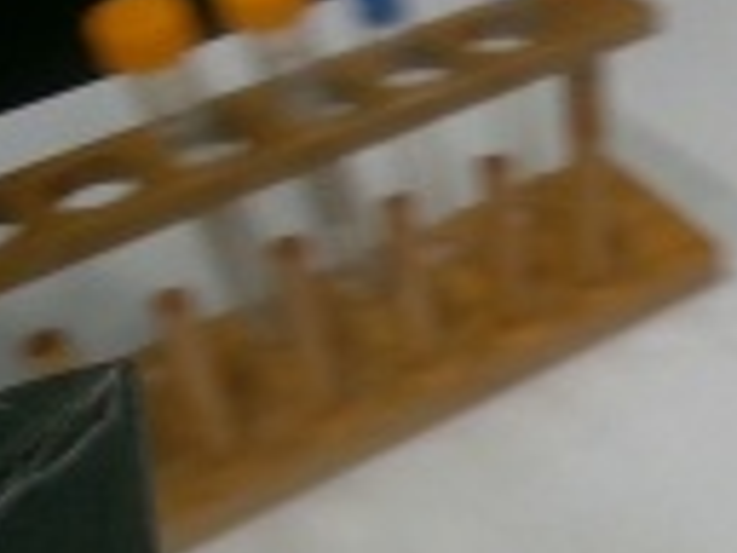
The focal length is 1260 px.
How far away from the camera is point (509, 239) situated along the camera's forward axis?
0.352 meters

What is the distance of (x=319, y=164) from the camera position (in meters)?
0.338

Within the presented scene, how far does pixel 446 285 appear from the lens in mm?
390

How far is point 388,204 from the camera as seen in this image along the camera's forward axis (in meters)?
0.330

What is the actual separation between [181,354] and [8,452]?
240 mm

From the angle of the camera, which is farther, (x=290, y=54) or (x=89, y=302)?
(x=89, y=302)

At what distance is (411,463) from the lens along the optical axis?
1.171 ft

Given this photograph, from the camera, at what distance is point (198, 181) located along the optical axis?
1.074ft

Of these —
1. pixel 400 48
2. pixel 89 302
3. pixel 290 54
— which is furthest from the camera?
pixel 89 302

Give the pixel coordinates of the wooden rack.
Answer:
[308, 118]

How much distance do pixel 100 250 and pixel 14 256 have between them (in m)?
0.019

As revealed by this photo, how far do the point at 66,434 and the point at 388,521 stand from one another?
267 mm

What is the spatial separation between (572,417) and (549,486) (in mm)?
26

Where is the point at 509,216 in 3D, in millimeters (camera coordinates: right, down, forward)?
(40, -17, 347)

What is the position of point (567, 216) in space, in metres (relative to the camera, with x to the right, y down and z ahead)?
(0.065, -0.020, 0.405)

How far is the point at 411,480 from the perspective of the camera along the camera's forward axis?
352 millimetres

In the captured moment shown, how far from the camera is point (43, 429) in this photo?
83 mm
